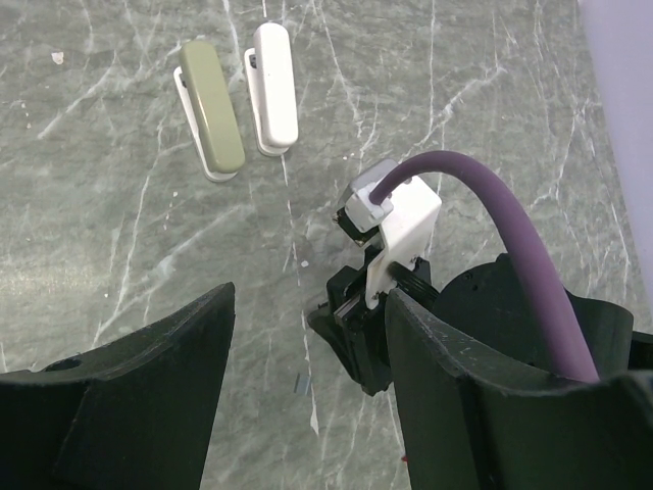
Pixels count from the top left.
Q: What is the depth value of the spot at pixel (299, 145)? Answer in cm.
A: Approximately 39.1 cm.
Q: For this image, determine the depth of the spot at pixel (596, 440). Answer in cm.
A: I'd estimate 4.1 cm.
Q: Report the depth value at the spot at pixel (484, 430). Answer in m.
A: It's about 0.060 m away.
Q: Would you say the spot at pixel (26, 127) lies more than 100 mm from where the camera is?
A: yep
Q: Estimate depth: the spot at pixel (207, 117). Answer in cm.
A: Maybe 30.9 cm.
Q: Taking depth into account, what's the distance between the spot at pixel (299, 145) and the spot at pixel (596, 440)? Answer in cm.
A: ~37.4 cm
